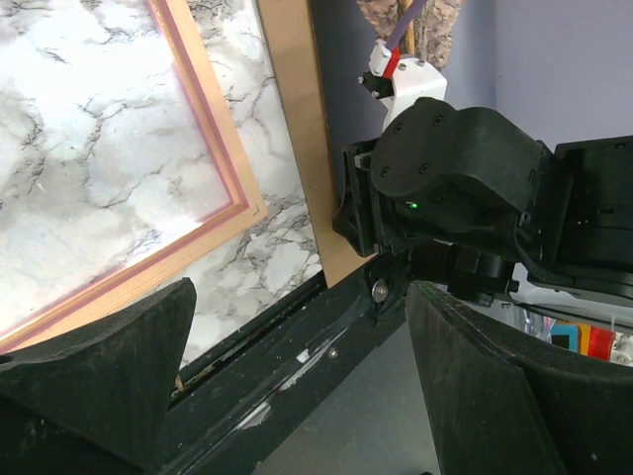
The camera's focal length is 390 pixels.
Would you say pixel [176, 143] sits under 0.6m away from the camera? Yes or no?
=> Yes.
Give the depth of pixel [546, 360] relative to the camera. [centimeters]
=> Somewhere near 7.3cm.
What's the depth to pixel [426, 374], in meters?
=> Close to 0.124m.
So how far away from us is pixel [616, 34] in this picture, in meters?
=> Close to 0.511m.
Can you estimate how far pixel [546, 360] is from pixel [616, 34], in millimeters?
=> About 637mm apart.
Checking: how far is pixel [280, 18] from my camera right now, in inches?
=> Roughly 13.4in.
